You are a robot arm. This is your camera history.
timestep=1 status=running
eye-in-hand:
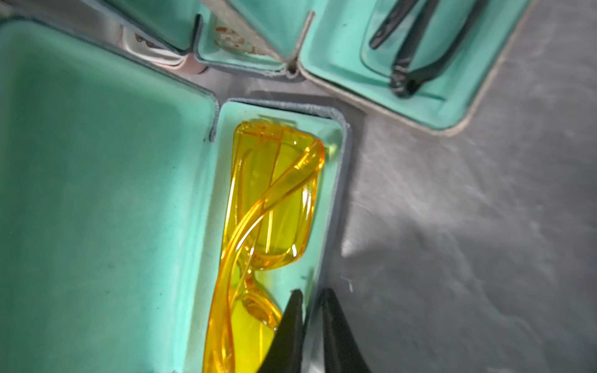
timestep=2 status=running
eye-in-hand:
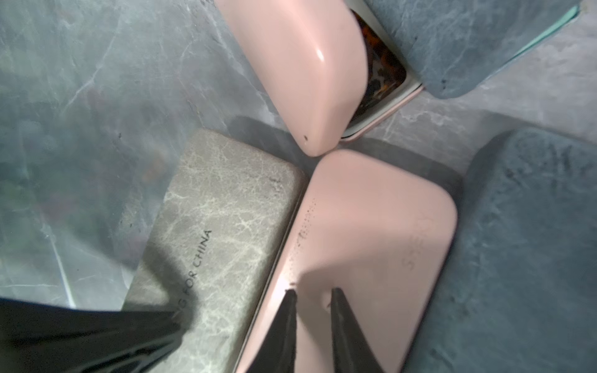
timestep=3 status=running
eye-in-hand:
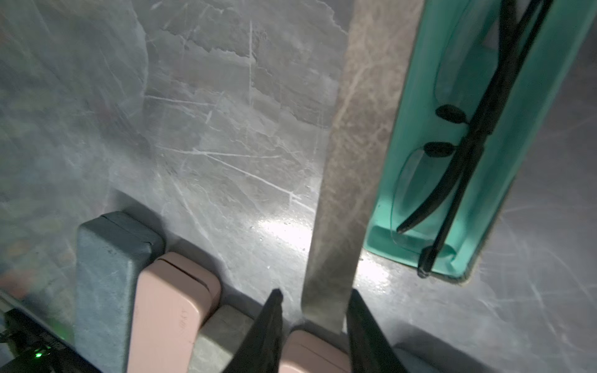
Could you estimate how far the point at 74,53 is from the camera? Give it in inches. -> 7.8 inches.
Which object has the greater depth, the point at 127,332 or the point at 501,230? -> The point at 127,332.
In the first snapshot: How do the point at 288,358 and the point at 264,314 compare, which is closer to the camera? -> The point at 288,358.
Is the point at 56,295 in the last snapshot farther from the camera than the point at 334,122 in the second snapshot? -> Yes.
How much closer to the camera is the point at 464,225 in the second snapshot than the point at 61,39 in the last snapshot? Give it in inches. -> 4.5 inches.
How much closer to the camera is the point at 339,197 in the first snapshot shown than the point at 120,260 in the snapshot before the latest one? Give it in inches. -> 2.6 inches.
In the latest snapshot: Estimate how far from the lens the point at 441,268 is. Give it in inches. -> 5.3 inches.
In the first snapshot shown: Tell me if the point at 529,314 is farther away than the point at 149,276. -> No.
